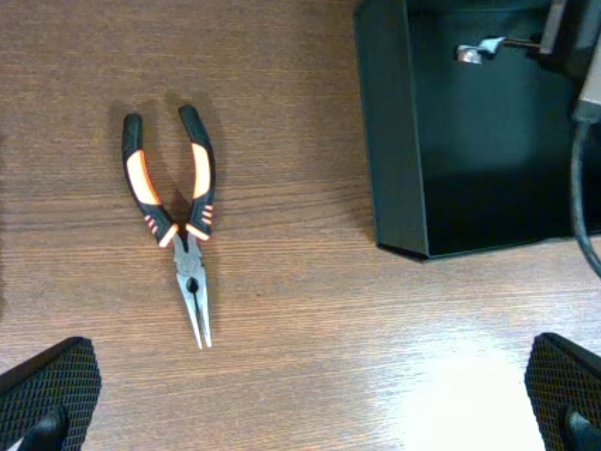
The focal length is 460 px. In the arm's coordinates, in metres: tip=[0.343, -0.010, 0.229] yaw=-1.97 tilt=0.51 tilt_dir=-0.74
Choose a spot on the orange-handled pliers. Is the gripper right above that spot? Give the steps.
Orange-handled pliers: pixel (165, 230)
Spot straight below the gripper: (251, 251)
Error right in the image ≈ -0.056 m
Error up in the image ≈ 0.015 m
Image right, in the arm's axes = (cos(yaw), sin(yaw)) = (cos(-1.97), sin(-1.97)) = (-0.389, -0.921)
Image up, in the arm's axes = (-sin(yaw), cos(yaw)) = (0.921, -0.389)
Move = error right · image right + error up · image up = -0.056 · (-0.389, -0.921) + 0.015 · (0.921, -0.389) = (0.036, 0.046) m
Goal = tip + move = (0.343, -0.010) + (0.036, 0.046) = (0.379, 0.036) m
Length of the move = √(0.036² + 0.046²) = 0.058 m
Lined up (within 0.02 m)? 0.058 ≥ 0.02, so no
